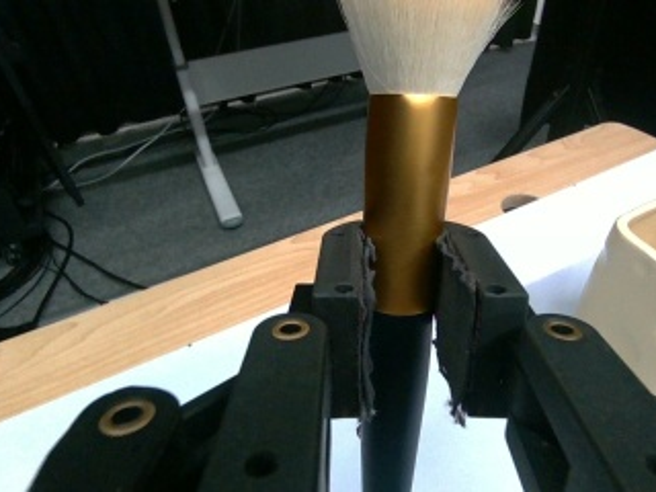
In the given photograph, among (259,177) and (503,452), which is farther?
(259,177)

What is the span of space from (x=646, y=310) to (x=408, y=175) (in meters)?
0.218

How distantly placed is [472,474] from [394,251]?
0.223 meters

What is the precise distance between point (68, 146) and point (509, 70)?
211.0cm

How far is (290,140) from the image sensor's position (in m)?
1.859

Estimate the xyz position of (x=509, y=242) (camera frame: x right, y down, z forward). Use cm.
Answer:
(16.4, -0.3, 39.1)

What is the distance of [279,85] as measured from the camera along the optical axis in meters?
1.662

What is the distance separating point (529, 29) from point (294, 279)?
9.001 ft

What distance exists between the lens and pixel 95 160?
185.2 centimetres

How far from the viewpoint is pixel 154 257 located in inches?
54.95

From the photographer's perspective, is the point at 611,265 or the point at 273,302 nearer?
the point at 611,265

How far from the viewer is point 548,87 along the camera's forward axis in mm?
1390

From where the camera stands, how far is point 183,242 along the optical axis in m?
1.432

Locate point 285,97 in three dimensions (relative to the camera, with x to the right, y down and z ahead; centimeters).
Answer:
(-19.8, -71.5, 216.0)

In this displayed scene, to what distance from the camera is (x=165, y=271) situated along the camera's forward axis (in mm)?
1342

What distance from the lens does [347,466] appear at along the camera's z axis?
0.857ft

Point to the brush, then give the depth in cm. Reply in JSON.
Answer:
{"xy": [411, 206], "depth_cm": 8.1}

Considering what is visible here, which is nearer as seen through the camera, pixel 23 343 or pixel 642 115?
pixel 23 343
